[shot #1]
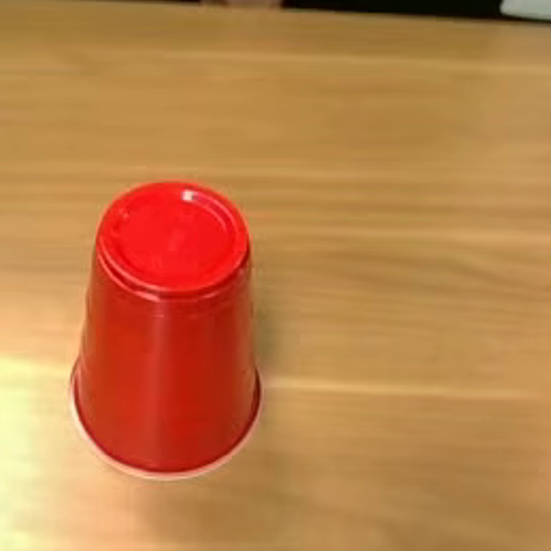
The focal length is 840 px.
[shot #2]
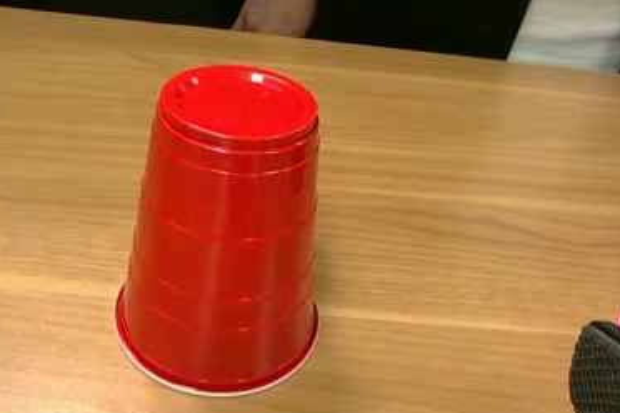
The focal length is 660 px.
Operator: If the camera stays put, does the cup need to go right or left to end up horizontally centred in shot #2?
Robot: right
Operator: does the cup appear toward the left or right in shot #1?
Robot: left
